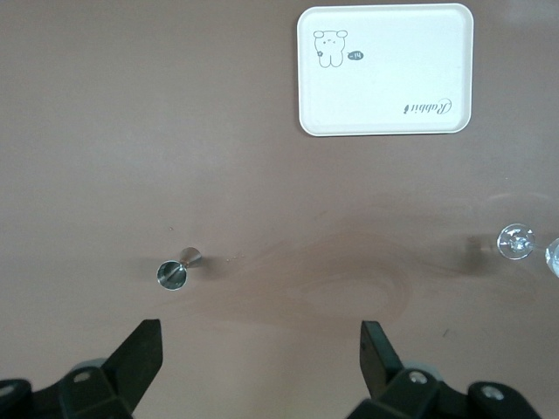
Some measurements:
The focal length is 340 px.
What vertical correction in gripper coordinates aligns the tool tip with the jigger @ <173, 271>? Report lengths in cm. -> down by 6.4cm
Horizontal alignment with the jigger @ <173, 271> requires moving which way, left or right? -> left
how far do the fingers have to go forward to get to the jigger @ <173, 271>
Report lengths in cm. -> roughly 37.7cm
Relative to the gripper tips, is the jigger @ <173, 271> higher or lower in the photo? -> higher
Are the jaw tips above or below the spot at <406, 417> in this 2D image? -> above
